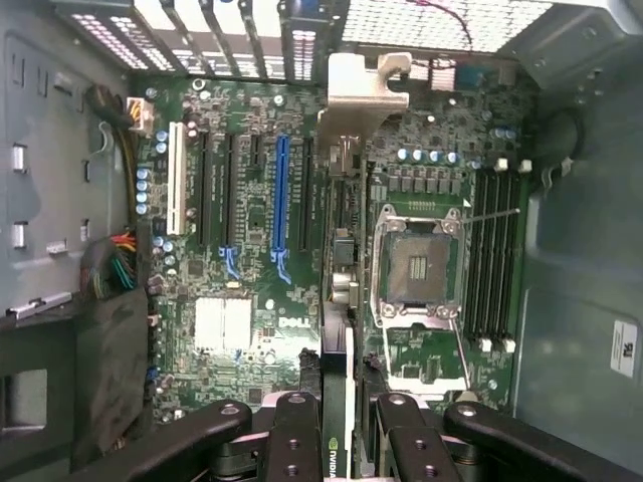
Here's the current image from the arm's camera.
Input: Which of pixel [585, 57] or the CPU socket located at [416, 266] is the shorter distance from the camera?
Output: Pixel [585, 57]
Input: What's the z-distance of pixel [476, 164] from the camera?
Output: About 31.9 cm
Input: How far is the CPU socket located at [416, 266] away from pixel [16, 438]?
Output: About 27.7 cm
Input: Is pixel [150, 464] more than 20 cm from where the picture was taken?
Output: Nope
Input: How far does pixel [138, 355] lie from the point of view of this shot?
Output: About 28.4 cm
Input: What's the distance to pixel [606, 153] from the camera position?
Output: About 24.6 cm
